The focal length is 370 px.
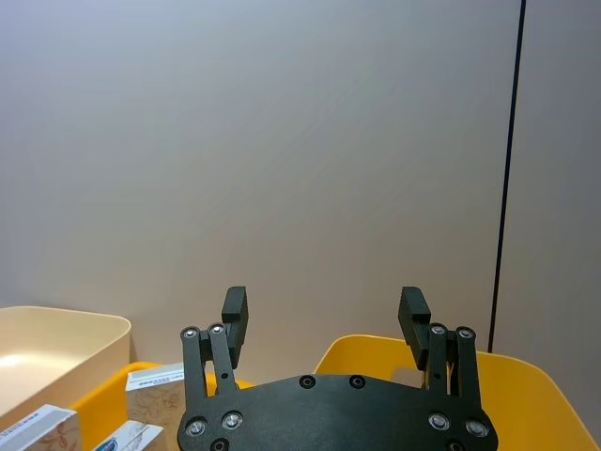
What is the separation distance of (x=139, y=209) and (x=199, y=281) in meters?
0.127

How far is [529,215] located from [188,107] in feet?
1.305

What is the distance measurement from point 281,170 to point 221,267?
0.147m

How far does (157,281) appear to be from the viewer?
1.648 ft

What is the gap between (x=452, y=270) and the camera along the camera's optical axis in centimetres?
39.4

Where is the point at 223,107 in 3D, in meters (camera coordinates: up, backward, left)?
(0.140, -0.437, 0.094)

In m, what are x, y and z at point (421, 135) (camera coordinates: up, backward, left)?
(0.093, -0.384, -0.124)

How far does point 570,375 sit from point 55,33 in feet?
2.403

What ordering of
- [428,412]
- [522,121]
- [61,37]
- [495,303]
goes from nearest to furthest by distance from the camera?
[428,412] → [522,121] → [495,303] → [61,37]

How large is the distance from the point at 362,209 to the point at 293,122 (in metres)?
0.125

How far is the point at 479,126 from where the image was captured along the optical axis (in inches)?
14.45

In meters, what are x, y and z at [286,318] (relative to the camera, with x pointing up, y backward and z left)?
(-0.116, -0.456, 0.019)

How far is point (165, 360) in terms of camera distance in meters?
0.521

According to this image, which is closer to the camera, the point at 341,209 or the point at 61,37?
the point at 341,209

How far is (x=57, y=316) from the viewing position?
0.547 m

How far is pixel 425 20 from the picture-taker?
0.367m

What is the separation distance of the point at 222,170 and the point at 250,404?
36.7cm

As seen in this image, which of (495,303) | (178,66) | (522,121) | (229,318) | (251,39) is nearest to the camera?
(229,318)

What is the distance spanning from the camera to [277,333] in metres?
0.463

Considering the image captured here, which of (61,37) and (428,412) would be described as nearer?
(428,412)

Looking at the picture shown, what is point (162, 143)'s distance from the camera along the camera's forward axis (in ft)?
1.529

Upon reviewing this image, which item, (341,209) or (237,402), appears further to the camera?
(341,209)

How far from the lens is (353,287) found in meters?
0.427
